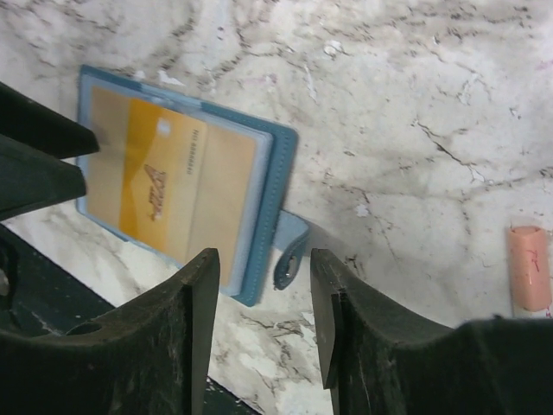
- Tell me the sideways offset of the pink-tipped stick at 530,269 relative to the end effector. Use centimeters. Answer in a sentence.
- Lining my fingers up with the pink-tipped stick at 530,269 takes a sideways move of 9.8 centimeters right.
